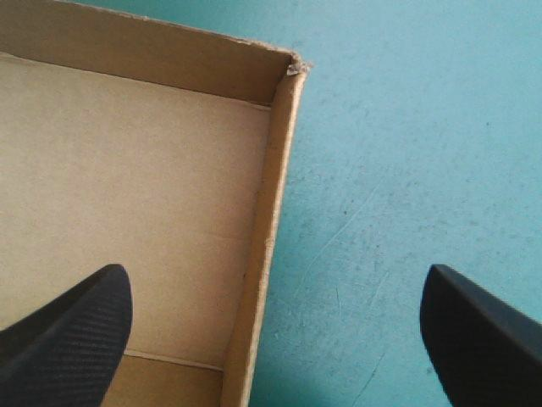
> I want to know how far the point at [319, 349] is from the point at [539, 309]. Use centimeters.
15.1 centimeters
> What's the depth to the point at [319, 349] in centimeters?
27.4 centimeters
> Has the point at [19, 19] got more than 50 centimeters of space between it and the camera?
no
